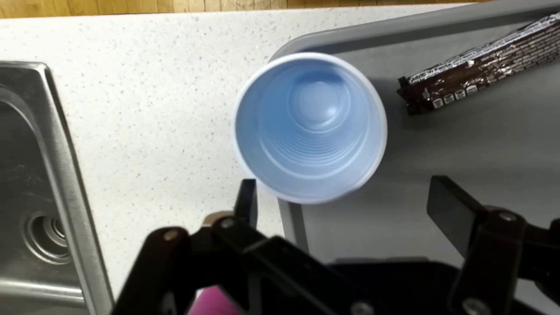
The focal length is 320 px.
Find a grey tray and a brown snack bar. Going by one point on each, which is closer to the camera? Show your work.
Grey tray: pixel (484, 141), depth ≈ 29.0 cm
Brown snack bar: pixel (526, 49), depth ≈ 23.9 cm
Compare the depths: 23.9 < 29.0
Closer to the camera: brown snack bar
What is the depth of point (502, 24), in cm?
25.4
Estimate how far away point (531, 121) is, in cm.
27.9
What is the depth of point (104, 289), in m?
0.432
